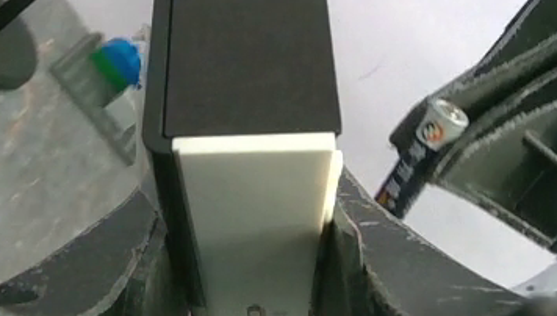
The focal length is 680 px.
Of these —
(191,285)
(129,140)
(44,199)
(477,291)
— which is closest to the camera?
(477,291)

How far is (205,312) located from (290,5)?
58 millimetres

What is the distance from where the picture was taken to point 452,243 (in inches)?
33.21

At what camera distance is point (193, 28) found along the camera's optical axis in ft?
0.273

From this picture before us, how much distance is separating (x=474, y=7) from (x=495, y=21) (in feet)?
0.091

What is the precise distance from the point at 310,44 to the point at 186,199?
2.5 cm

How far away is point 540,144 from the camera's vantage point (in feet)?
0.648

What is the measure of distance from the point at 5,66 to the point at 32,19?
0.124 meters

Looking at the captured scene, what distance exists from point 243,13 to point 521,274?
2.705 feet

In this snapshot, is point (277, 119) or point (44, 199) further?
point (44, 199)

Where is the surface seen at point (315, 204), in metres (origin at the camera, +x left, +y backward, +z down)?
(-0.005, -0.090, 0.006)

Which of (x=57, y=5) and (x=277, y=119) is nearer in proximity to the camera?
(x=277, y=119)

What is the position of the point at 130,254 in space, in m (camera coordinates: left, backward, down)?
(0.019, -0.089, 0.012)

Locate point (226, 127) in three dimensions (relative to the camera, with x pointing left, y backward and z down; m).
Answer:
(0.006, -0.078, -0.004)

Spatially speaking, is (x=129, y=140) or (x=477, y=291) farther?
(x=129, y=140)

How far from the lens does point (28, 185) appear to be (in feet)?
1.825

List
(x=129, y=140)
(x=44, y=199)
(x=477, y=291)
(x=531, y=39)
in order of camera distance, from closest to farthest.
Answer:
(x=477, y=291), (x=531, y=39), (x=44, y=199), (x=129, y=140)

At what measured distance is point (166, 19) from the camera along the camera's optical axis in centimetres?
8.4

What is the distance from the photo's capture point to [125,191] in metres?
0.678

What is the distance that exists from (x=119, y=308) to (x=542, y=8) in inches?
7.25

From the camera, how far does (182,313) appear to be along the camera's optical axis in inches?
4.28

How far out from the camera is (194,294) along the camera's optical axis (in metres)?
0.112

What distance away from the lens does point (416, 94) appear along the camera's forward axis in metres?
0.789
